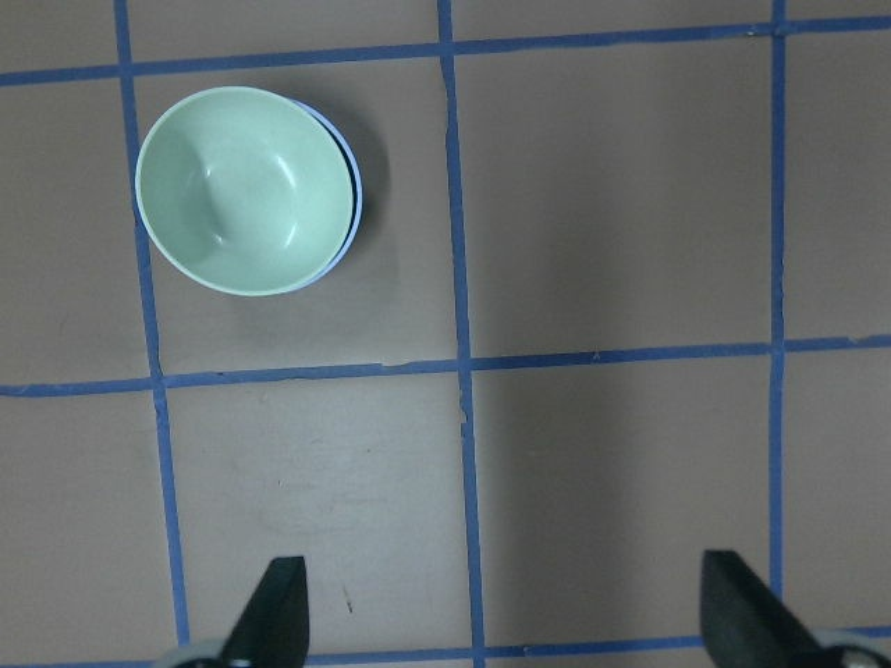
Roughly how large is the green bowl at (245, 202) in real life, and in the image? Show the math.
Physical size ≈ 13.4 cm
Opposite edges: (176, 267), (310, 116)
Size in the image = √((310 − 176)² + (267 − 116)²) = 202 px
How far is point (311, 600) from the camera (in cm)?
52.4
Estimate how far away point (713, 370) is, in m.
0.499
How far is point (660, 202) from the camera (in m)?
0.487
